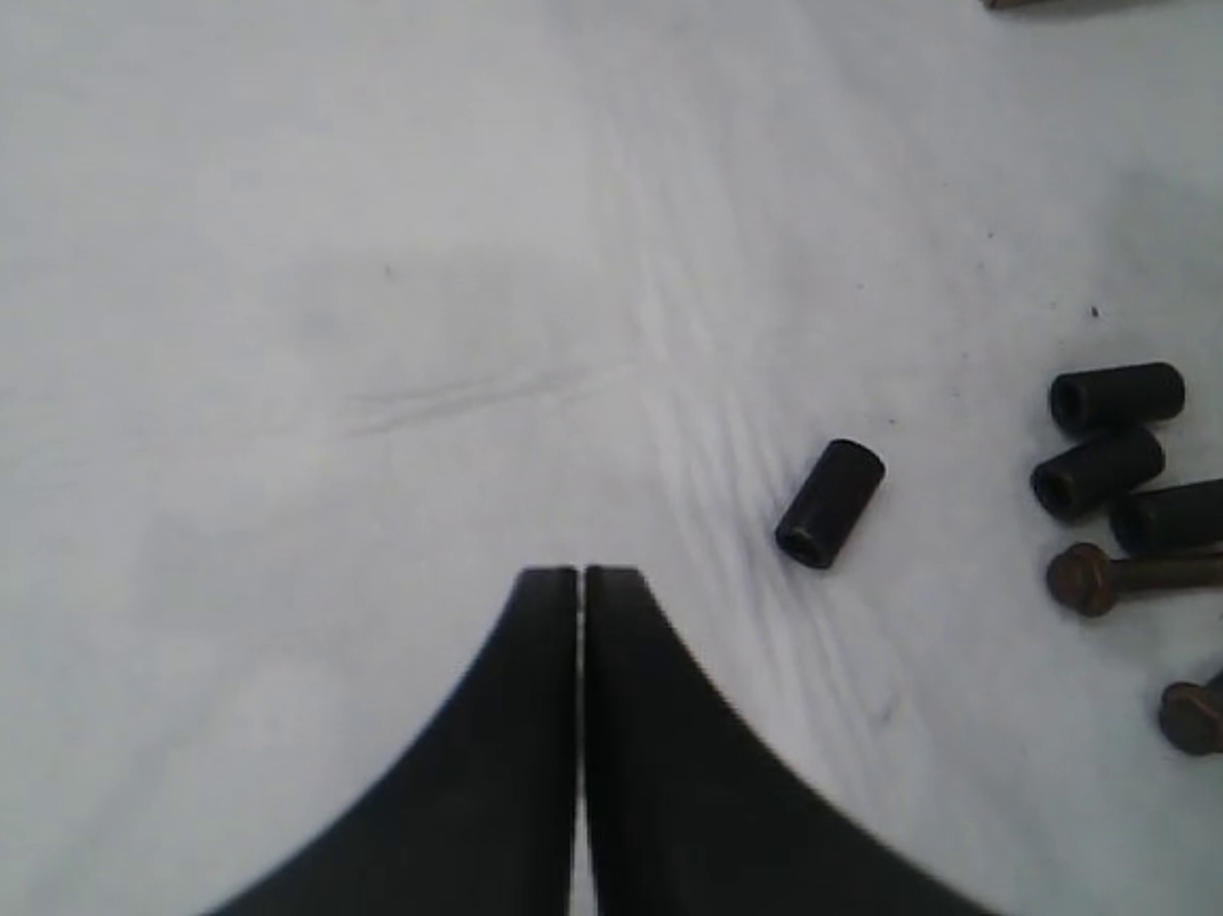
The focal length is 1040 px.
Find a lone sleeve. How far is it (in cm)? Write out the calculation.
Location: (829, 505)
Edges: (795, 560), (864, 446)
Apparent size = √((864 - 795)² + (560 - 446)²) = 133 px
Physical size ≈ 3.7 cm
Depth = focal length × physical size / apparent size = 1040 × 3.7 / 133 = 28.9 cm
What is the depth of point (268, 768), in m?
0.255
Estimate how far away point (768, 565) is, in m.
0.291
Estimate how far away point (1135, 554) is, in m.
0.302
